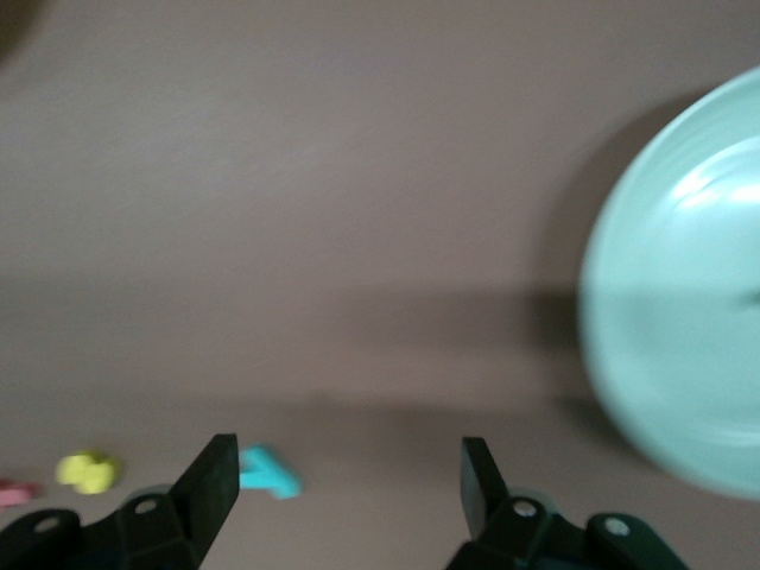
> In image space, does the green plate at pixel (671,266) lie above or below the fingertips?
above
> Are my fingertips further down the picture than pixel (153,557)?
no
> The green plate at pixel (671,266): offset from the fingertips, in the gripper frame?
right by 151 millimeters, up by 63 millimeters and forward by 62 millimeters
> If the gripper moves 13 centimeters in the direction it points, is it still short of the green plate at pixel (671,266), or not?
no
